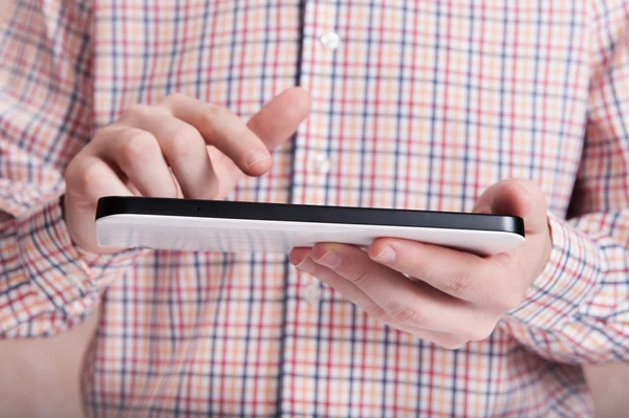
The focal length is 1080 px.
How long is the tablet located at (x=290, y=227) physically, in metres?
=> It's about 0.197 metres long.
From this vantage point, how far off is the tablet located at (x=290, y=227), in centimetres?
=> Estimated at 49.8 centimetres.
